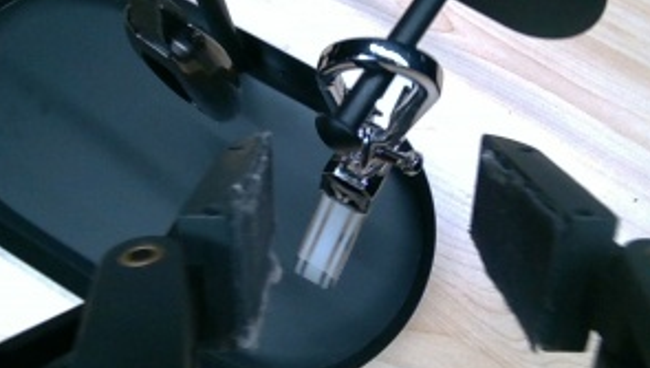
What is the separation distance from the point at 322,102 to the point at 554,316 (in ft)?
0.68

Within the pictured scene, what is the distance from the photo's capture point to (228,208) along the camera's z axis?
0.08 metres

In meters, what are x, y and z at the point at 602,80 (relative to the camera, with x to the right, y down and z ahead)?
(0.167, -0.062, 0.279)

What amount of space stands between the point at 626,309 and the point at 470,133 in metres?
0.22

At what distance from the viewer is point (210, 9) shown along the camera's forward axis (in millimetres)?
202

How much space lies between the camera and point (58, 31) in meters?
0.28

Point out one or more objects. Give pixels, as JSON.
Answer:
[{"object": "keychain", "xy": [366, 150]}]

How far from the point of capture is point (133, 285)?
0.210ft

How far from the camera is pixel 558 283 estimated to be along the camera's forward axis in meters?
0.07

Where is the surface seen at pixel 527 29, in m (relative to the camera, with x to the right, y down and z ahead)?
(0.038, -0.029, 0.088)

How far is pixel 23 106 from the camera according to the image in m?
0.27

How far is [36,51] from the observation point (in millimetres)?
278

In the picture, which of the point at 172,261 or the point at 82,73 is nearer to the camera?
the point at 172,261

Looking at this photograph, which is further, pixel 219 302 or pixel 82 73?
pixel 82 73

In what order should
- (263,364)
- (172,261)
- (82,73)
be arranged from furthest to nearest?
(82,73) > (263,364) > (172,261)

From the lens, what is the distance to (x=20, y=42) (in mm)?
279

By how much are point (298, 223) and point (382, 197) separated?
4.8 centimetres

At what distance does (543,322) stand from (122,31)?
0.28 m
